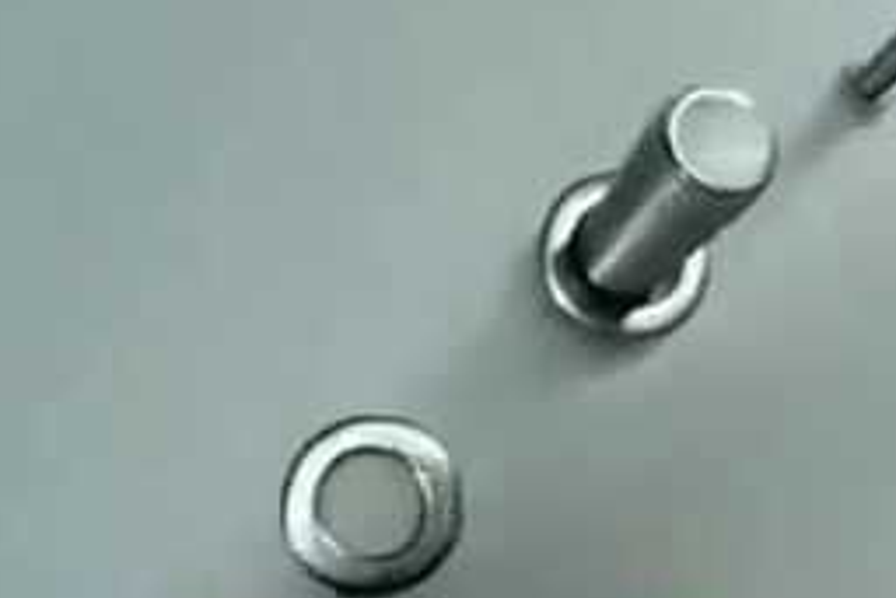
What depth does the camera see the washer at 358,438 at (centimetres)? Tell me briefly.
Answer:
Relative to the camera, the washer at 358,438 sits at a depth of 15.0 centimetres.
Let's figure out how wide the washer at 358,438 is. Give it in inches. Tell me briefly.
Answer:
The span of the washer at 358,438 from edge to edge is 1.4 inches.
